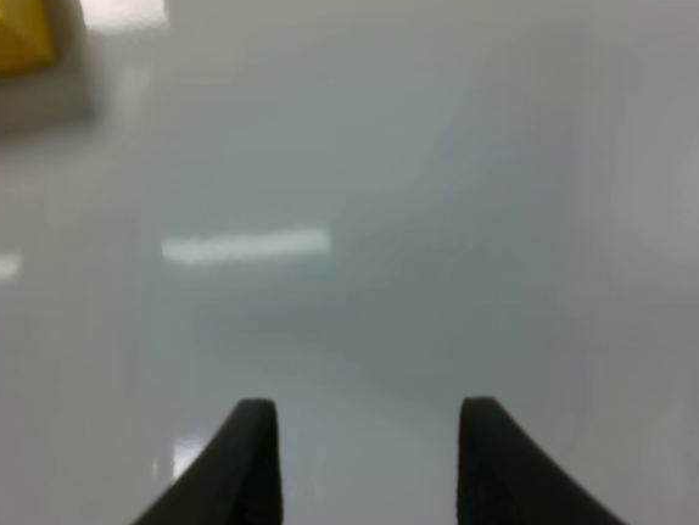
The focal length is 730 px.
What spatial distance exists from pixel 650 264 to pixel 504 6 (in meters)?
0.102

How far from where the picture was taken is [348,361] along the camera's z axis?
25.3 cm

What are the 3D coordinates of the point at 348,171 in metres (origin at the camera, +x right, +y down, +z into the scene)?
(0.000, -0.032, 0.255)

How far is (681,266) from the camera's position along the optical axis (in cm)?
25.7

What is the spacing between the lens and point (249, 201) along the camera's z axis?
25.3cm

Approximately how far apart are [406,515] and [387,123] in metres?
0.135

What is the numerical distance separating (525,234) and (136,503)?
16.2 cm

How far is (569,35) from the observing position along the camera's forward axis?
0.258 metres

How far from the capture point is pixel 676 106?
25.9 centimetres

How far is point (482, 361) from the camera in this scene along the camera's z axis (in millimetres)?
255

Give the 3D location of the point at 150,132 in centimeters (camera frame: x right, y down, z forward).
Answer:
(-6.9, -4.5, 25.2)

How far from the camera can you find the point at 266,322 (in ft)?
0.829

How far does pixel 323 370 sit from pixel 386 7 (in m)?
0.127

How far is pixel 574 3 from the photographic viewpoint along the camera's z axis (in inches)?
10.18

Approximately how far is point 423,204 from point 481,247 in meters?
0.025

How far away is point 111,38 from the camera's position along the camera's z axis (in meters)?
0.252

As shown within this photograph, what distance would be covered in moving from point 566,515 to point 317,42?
20.5 centimetres

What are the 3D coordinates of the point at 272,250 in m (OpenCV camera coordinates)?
(-0.027, -0.004, 0.253)
